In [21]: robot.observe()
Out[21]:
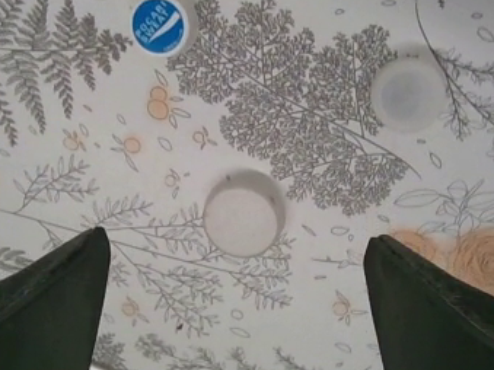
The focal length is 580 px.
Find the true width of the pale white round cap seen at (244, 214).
roughly 0.040 m
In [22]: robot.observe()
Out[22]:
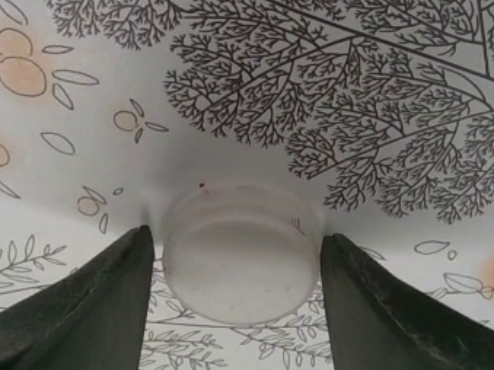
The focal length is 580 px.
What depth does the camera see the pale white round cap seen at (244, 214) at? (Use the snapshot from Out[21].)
The camera is 0.276 m from the pale white round cap seen at (244, 214).
